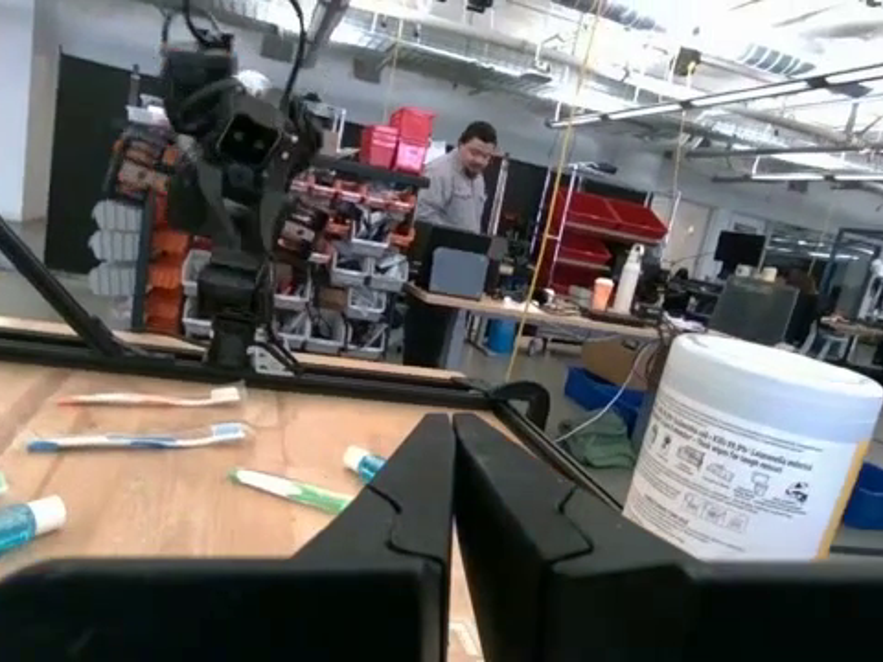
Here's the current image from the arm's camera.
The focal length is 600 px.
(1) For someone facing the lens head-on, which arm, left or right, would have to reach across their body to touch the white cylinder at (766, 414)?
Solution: right
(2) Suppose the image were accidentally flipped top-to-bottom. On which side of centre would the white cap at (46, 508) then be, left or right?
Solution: left
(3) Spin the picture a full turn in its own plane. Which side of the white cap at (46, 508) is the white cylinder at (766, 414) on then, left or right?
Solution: right
